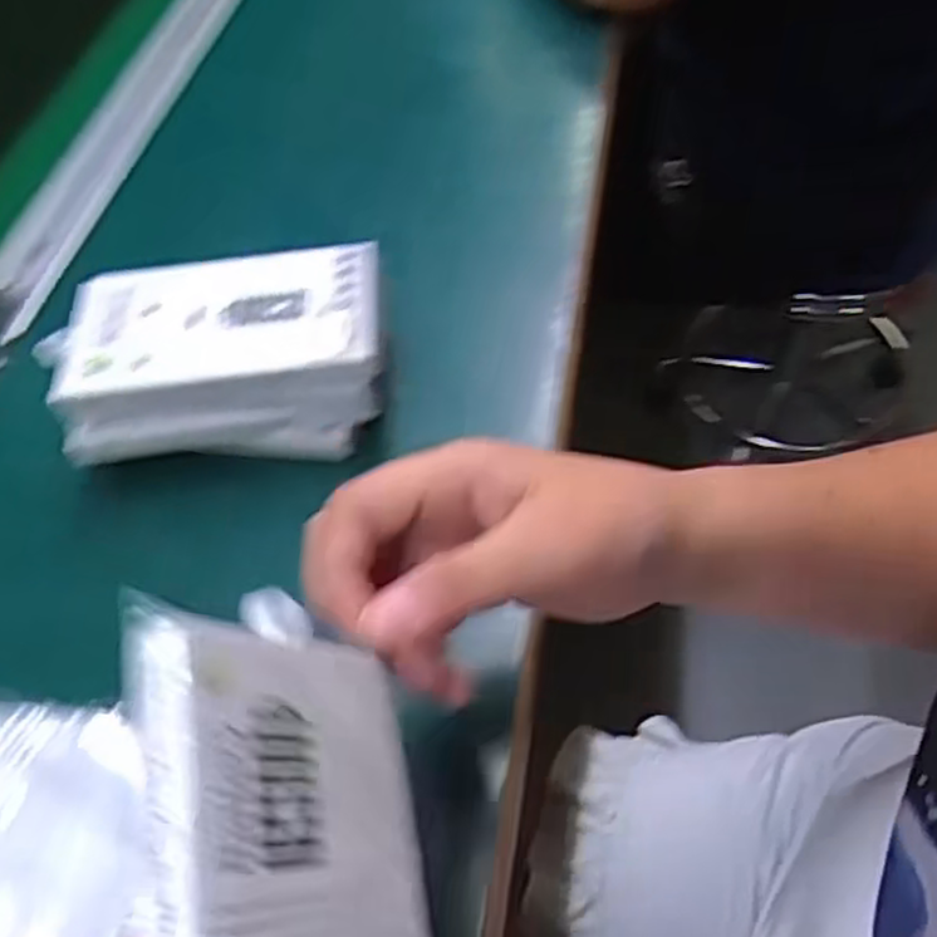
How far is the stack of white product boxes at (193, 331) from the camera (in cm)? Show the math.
Endpoints: (57, 361), (381, 331)
True size ≈ 15.5 cm
Apparent size = √((381 - 57)² + (361 - 331)²) = 325 px
Focal length ≈ 930 px
Distance = focal length · true size / apparent size = 930 · 15.5 / 325 = 44.4 cm
